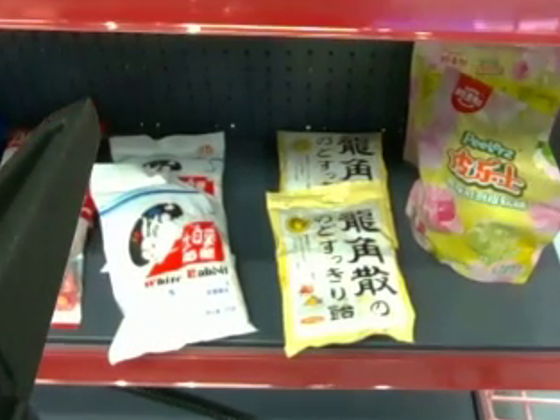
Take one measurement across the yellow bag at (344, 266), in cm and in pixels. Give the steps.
Physical size ~ 10.5 cm
Opposite edges: (279, 274), (396, 260)
Apparent size = sqrt((396 - 279)**2 + (274 - 260)**2) = 118 px
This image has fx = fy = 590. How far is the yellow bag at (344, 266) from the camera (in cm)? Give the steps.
Depth = focal length * physical size / apparent size = 590 * 10.5 / 118 = 52.5 cm
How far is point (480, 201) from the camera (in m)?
0.492
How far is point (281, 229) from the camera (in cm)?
55.0
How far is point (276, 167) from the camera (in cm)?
62.1
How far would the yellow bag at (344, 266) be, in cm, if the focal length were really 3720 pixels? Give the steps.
Depth = focal length * physical size / apparent size = 3720 * 10.5 / 118 = 331.0 cm
